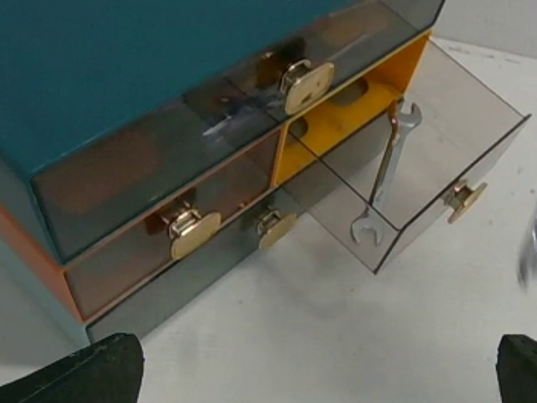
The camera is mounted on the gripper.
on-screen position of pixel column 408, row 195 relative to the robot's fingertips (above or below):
above
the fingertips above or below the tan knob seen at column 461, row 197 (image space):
below
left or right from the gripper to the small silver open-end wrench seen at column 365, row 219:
right
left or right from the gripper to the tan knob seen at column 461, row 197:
right
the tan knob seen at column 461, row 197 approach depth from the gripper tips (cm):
22.9
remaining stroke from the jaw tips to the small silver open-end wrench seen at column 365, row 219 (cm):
19.5
